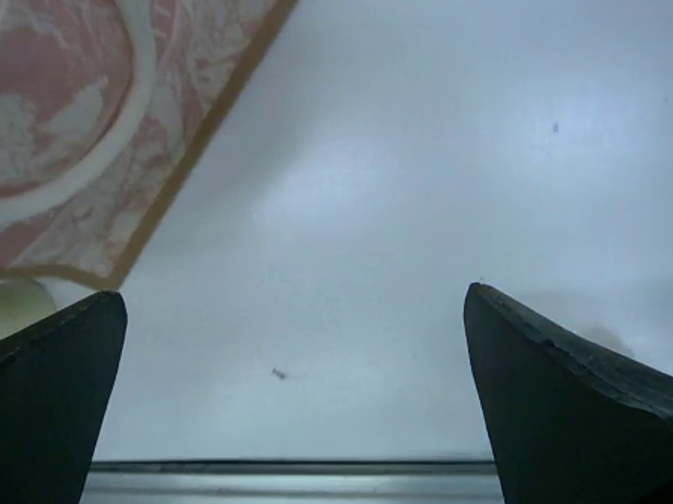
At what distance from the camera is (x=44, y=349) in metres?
0.107

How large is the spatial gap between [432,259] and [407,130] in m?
0.102

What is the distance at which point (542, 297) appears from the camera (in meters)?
0.444

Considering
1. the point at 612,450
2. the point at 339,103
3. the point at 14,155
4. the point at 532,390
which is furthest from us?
the point at 339,103

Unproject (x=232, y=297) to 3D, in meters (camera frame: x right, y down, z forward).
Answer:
(-0.088, 0.038, 0.503)

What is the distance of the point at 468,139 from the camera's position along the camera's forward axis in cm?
45.1

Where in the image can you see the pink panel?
(57,118)

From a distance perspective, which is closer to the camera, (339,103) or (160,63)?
(160,63)

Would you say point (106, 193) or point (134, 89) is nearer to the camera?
point (134, 89)

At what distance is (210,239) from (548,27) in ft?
1.030

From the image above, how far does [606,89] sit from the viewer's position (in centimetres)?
42.8

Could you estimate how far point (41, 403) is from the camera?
106 mm

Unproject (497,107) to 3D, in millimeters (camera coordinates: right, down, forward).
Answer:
(120, -108, 445)

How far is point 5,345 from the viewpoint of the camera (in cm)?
10.7

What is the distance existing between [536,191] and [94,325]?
0.375m

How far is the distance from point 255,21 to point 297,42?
1.49 inches

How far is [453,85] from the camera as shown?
45.2cm

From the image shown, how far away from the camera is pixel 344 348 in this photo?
1.583 feet
